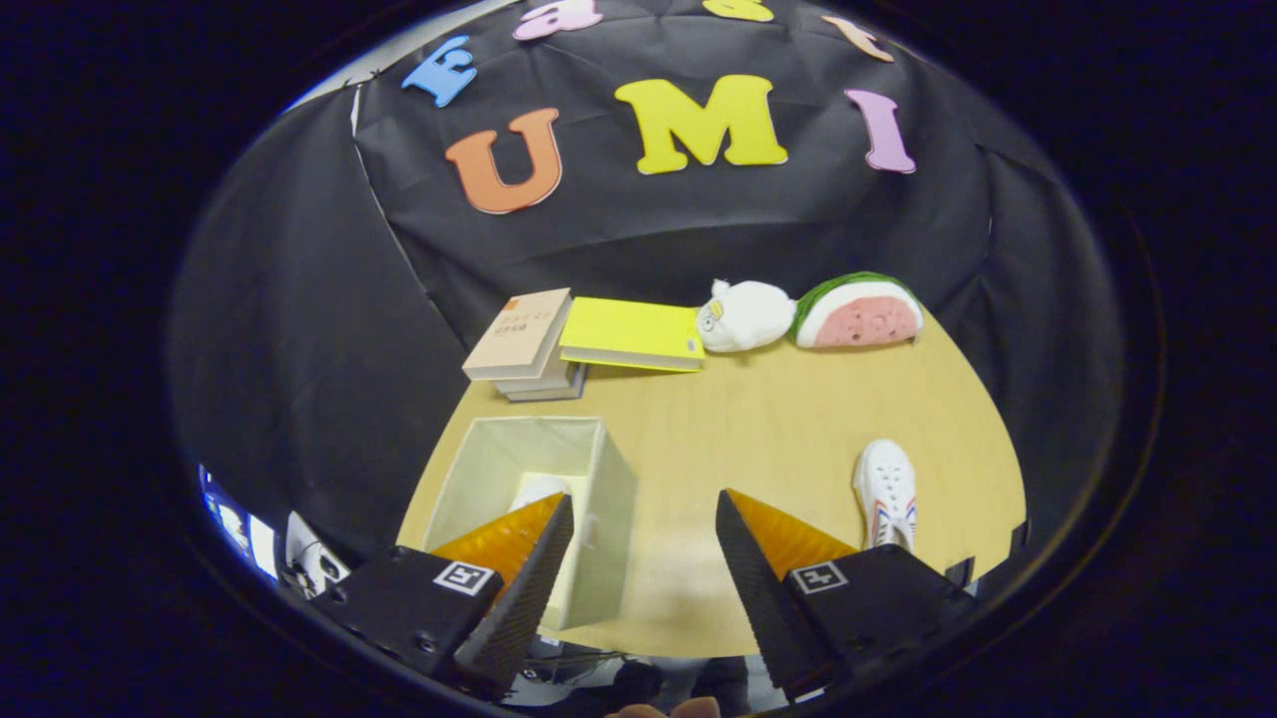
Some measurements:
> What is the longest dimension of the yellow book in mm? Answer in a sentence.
I'd guess 250 mm.
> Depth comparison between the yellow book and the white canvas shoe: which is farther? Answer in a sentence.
It's the yellow book.
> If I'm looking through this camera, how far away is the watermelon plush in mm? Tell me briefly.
About 472 mm from the camera.
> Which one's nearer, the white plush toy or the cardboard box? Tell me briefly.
Looks like the cardboard box.
